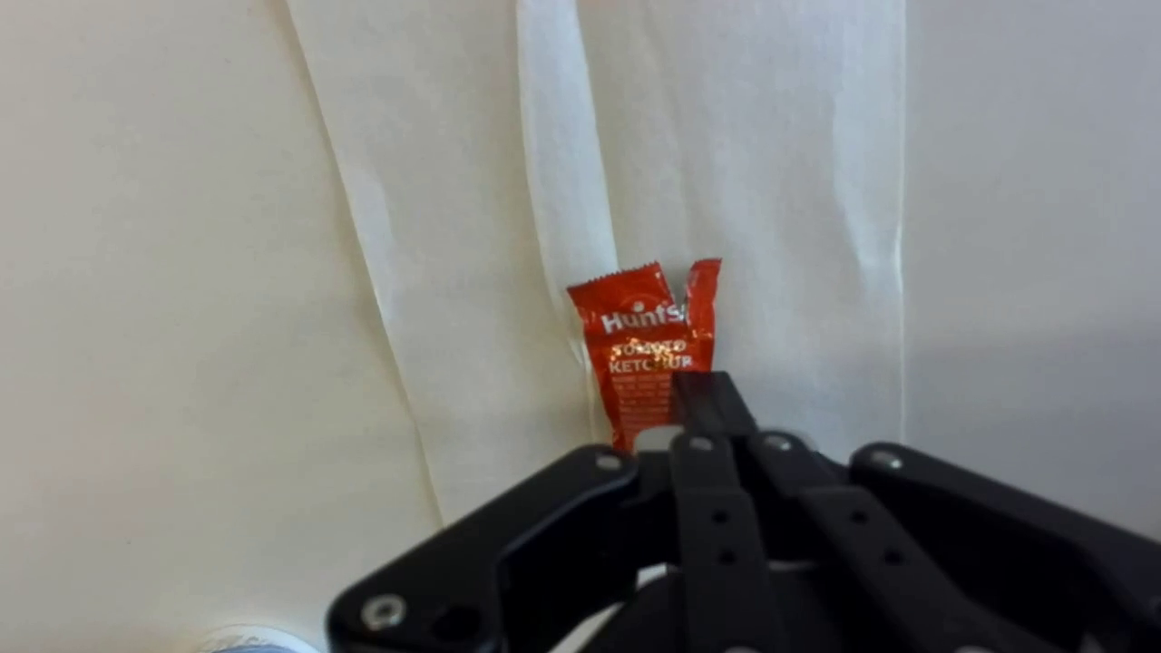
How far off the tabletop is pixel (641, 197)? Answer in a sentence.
Relative to the tabletop, the height of pixel (641, 197) is 0 mm.
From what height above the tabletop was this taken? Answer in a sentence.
The camera is 188 mm above the tabletop.
